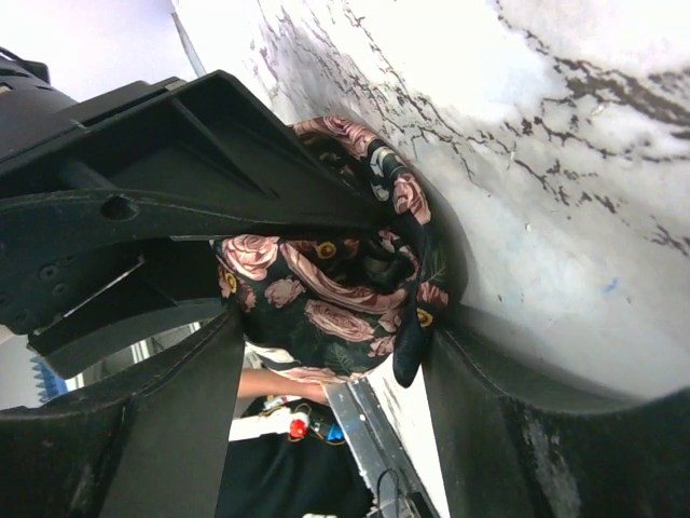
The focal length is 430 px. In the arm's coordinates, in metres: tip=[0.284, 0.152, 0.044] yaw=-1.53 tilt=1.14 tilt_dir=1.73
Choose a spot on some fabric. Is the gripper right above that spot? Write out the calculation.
Fabric: pixel (329, 304)
Spot straight below the gripper: (330, 317)
Error right in the picture ~ 0.008 m
Error up in the picture ~ 0.025 m
Picture right, in the arm's axes = (cos(yaw), sin(yaw)) = (cos(-1.53), sin(-1.53)) = (0.041, -0.999)
Picture up, in the arm's axes = (-sin(yaw), cos(yaw)) = (0.999, 0.041)
Move = error right * picture right + error up * picture up = 0.008 * (0.041, -0.999) + 0.025 * (0.999, 0.041) = (0.025, -0.007) m
New position = tip + move = (0.284, 0.152) + (0.025, -0.007) = (0.309, 0.145) m
Length of the move = sqrt(0.025**2 + (-0.007)**2) = 0.026 m
Lined up (within 0.02 m)? 0.026 >= 0.02, so no
